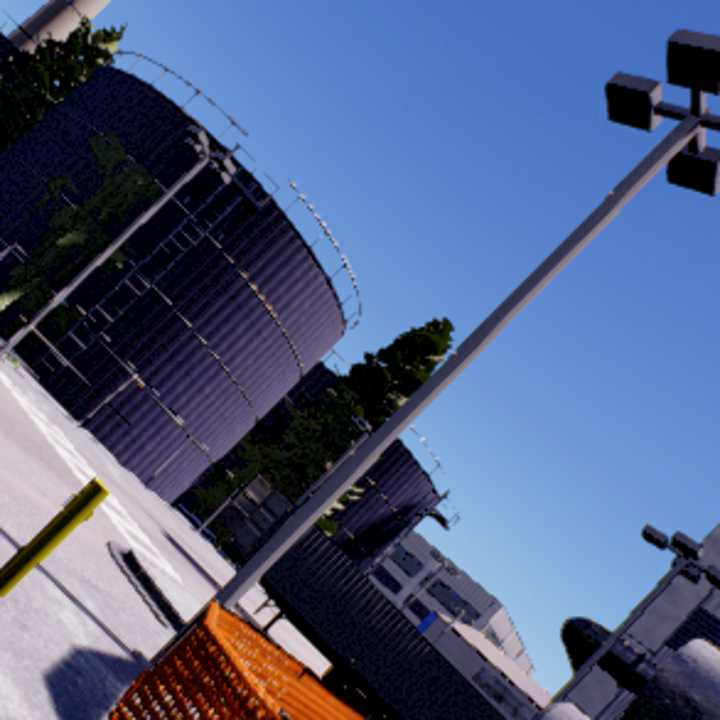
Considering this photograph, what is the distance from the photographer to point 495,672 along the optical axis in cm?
7048

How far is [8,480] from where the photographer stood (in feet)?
36.9

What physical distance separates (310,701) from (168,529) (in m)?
17.2

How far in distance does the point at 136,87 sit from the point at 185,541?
19504 mm

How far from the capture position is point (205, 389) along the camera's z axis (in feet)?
110

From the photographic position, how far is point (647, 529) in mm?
24128

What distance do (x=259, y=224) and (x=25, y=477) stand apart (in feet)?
71.1

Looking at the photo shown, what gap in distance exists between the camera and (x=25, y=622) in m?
6.58

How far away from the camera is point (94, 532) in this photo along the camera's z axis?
14092mm

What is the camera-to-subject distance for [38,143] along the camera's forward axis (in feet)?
108

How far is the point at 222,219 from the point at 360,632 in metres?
16.8

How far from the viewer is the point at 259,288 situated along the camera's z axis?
1316 inches

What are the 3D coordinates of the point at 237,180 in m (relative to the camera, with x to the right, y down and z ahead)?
(-5.02, -7.01, 30.31)

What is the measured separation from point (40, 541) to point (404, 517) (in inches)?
1822

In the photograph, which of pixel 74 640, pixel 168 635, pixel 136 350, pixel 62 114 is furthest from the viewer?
pixel 62 114

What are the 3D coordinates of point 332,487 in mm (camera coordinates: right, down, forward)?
(-428, 1547, 9684)

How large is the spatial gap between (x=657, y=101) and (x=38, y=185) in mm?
26649

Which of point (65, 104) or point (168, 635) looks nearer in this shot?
point (168, 635)

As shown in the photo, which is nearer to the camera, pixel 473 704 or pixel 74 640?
pixel 74 640

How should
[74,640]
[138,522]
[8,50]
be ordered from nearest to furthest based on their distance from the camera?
[74,640] → [138,522] → [8,50]

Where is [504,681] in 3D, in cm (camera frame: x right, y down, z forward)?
(1110, 2692, 6986)

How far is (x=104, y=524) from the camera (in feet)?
51.9

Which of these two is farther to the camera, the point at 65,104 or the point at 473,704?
the point at 65,104
